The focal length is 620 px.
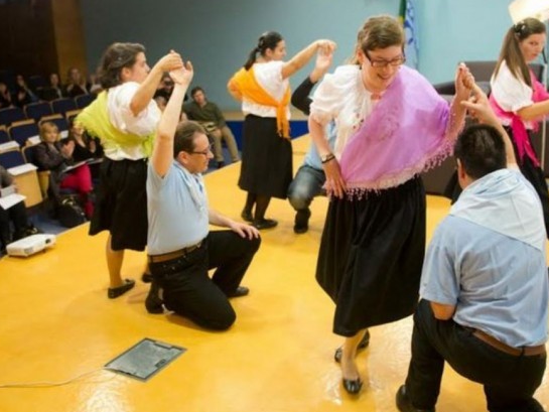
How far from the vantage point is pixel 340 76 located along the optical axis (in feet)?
7.09

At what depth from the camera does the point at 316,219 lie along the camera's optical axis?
4.58 meters

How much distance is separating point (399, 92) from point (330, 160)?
0.33 meters

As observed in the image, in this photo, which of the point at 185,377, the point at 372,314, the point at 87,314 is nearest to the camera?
the point at 372,314

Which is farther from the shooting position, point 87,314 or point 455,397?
point 87,314

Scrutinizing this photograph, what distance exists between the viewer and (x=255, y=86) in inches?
162

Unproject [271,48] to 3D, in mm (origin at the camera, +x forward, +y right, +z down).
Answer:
(4087, -18, -1025)

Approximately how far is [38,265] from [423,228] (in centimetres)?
264

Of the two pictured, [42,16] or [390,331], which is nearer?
[390,331]

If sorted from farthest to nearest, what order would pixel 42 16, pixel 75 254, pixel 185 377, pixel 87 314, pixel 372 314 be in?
pixel 42 16
pixel 75 254
pixel 87 314
pixel 185 377
pixel 372 314

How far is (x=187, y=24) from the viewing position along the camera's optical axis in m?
10.2

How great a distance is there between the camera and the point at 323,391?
8.08 feet

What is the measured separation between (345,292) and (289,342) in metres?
0.70

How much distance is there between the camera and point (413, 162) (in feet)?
6.93

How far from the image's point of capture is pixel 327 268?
7.85ft

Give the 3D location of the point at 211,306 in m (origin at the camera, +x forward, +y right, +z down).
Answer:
(2.94, -0.30, 0.47)

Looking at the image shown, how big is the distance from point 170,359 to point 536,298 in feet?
5.26

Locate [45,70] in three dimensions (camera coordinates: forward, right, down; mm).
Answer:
(10339, -3736, -2223)

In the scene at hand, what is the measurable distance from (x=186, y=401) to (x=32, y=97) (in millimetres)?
6870

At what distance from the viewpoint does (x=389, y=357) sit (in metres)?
2.68

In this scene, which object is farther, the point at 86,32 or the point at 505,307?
the point at 86,32

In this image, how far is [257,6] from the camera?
9637mm

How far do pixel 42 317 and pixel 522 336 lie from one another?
240 cm
